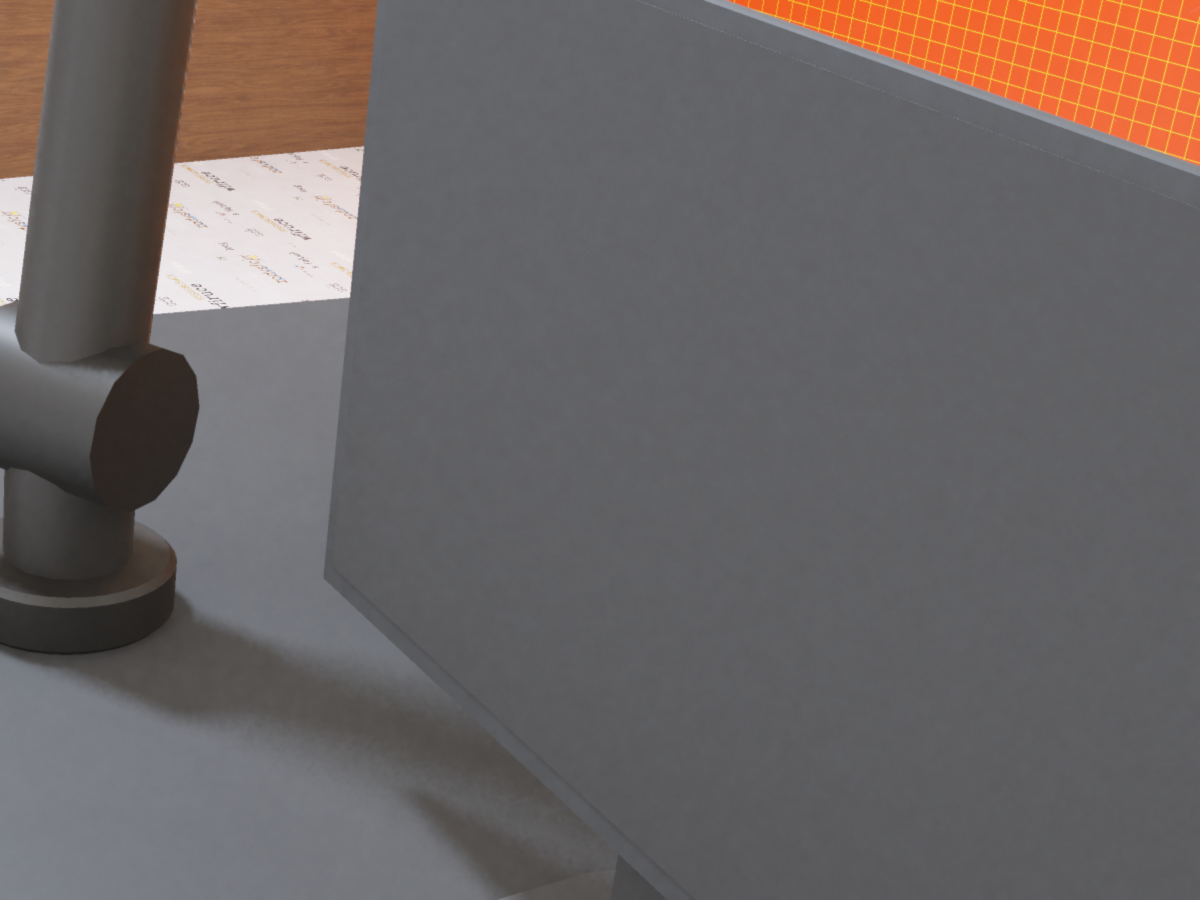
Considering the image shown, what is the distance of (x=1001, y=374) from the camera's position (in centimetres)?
57.5

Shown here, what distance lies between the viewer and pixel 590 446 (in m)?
0.754

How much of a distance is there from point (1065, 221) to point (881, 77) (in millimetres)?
87

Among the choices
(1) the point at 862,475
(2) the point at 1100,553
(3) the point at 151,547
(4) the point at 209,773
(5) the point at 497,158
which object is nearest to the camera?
(2) the point at 1100,553

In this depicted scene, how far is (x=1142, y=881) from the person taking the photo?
1.817 ft

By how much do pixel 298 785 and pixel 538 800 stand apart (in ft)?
0.397

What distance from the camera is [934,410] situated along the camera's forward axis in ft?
1.968

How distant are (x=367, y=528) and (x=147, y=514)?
351 mm

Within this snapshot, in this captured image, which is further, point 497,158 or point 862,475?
point 497,158

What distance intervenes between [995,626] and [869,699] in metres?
0.066

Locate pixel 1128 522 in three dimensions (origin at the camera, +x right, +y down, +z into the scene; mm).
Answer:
(149, 20, 543)

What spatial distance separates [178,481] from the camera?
1.268 meters

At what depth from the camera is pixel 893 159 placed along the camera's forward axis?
602 mm

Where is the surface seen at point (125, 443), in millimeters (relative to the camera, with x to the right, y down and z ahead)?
(-250, -3, 1015)

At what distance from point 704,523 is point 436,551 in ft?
0.645

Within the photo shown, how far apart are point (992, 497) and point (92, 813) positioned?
0.513 metres

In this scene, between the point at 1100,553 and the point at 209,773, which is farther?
the point at 209,773

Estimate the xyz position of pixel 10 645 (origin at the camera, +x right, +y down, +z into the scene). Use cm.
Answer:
(-31.8, 10.6, 103.8)

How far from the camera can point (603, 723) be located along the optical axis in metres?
0.769

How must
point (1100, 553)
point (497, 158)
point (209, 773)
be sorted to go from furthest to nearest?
point (209, 773), point (497, 158), point (1100, 553)

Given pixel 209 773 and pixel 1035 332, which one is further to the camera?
pixel 209 773

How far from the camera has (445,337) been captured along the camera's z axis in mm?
834

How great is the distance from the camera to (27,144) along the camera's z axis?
4.318 m
